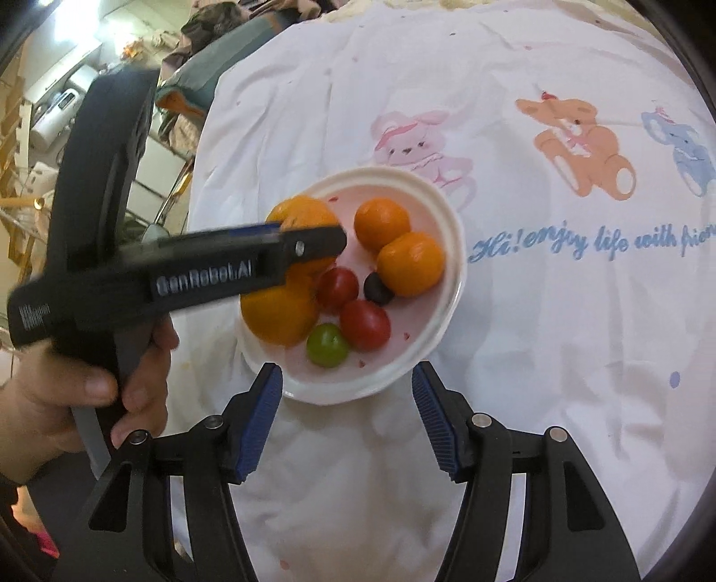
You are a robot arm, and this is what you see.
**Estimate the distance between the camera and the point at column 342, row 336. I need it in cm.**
18.6

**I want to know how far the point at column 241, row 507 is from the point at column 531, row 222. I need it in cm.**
31.6

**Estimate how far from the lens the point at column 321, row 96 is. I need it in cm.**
32.6

